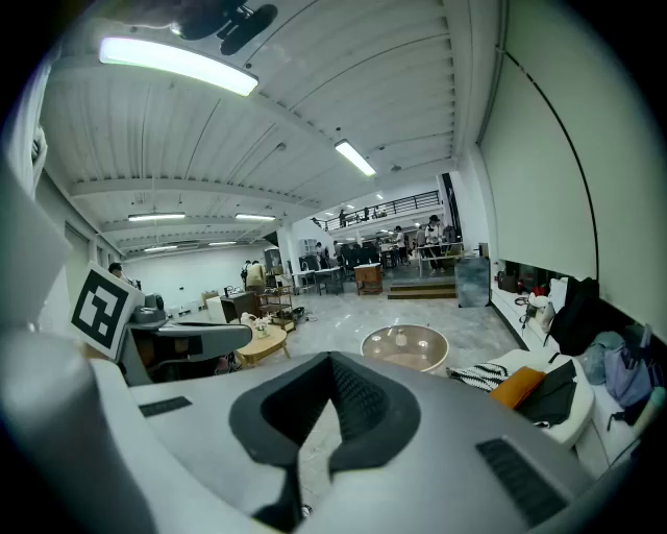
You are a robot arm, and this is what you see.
Prompt: Say the depth of the surface at (205, 209). In feet, please. Number only.
Response: 9.9

Prompt: Report the depth value at the surface at (245, 302). In feet, please. Number only.
Response: 7.9

Prompt: The surface at (419, 342) and the surface at (369, 250): how much farther off is the second one (feet)? Number only.
Response: 10.8

Prompt: The surface at (434, 189) or the surface at (367, 307), which one's closer?
Response: surface at (367, 307)

Prompt: How far is the surface at (311, 221) from where the picture was taken (feet)? Number only.
Response: 17.5

Prompt: Length of the straight line joining the surface at (367, 307) and the surface at (419, 342) (feet)? Number only.
Response: 6.4

Prompt: What's the distance between the surface at (434, 189) and the surface at (245, 302) (feet)? Number only.
Response: 22.2

